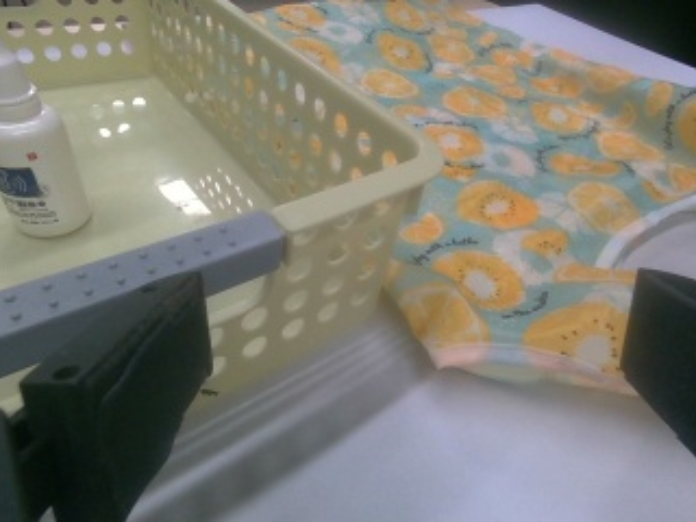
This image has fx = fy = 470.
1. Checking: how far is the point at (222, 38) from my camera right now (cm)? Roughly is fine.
24 cm
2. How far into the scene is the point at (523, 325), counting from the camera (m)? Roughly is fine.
0.18 m
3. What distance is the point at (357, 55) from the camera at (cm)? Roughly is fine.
39 cm
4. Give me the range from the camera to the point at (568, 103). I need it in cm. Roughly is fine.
39 cm
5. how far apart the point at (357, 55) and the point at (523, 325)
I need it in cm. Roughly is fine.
29 cm
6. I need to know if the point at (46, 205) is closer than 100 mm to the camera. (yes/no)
no
